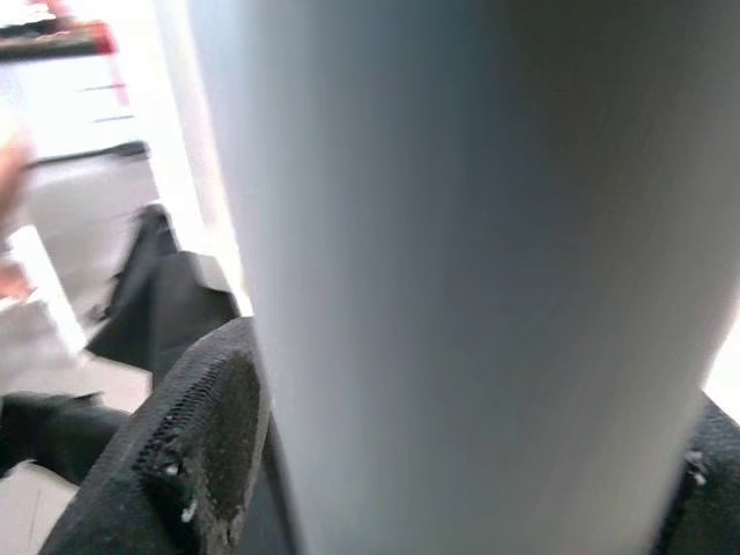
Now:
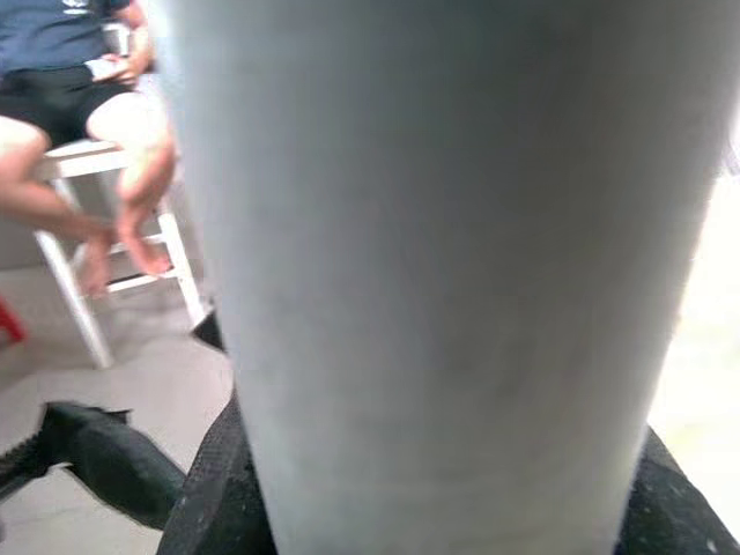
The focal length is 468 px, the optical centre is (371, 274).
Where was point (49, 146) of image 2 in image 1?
out of view
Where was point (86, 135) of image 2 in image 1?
out of view
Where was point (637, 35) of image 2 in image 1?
out of view
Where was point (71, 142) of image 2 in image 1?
out of view
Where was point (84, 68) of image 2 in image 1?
out of view
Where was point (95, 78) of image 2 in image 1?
out of view
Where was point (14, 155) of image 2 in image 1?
out of view
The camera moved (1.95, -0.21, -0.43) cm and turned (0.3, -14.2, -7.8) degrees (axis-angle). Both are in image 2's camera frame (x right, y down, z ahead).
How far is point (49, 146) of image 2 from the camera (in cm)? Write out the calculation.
Match in image 1: out of view, so can't triangulate
Depth: about 93.4 cm
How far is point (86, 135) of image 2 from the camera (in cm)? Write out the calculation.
Match in image 1: out of view, so can't triangulate
Depth: about 97.1 cm
